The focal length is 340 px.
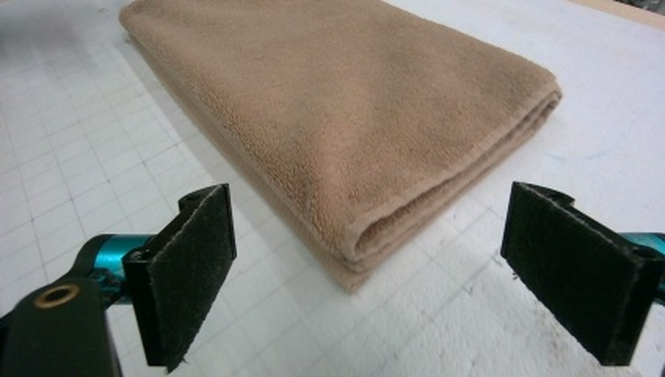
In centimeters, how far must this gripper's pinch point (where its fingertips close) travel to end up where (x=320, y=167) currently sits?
6.8

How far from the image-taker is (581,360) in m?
0.14

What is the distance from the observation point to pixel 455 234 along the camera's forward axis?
184mm

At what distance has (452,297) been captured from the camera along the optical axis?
0.533ft

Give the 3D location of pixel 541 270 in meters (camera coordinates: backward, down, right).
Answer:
(-0.084, 0.021, 0.052)

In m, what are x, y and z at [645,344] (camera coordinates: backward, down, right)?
(-0.147, 0.067, 0.135)

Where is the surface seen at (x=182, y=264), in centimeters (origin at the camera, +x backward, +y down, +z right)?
(-7.3, 1.6, -3.2)

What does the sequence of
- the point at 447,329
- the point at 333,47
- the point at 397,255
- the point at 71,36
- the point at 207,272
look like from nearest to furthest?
1. the point at 207,272
2. the point at 447,329
3. the point at 397,255
4. the point at 333,47
5. the point at 71,36

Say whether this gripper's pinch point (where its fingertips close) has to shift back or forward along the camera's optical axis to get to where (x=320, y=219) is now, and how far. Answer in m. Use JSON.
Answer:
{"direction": "forward", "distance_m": 0.047}

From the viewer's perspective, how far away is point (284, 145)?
0.619ft

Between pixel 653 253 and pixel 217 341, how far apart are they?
157 millimetres

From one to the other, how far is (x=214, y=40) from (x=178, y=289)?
256mm

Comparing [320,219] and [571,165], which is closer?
[320,219]

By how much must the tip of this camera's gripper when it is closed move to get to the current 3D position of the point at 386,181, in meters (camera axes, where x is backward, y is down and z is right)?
(-0.062, -0.010, 0.019)

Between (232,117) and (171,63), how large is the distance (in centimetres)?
9.4

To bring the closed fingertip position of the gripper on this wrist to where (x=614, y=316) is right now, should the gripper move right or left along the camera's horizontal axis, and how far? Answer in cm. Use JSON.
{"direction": "right", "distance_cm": 4.6}

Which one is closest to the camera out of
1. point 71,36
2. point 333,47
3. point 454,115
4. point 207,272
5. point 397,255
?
point 207,272

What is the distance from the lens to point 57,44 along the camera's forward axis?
1.125ft

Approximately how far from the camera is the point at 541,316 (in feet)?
0.51

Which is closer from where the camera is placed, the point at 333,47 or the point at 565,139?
the point at 565,139

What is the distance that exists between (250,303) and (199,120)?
152 mm

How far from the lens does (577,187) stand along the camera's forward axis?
0.20m

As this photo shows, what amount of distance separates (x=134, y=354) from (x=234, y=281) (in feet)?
0.17

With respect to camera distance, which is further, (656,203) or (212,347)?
(656,203)

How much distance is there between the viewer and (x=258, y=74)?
0.787 feet

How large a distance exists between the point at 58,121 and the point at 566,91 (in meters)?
0.39

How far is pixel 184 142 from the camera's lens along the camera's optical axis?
241 millimetres
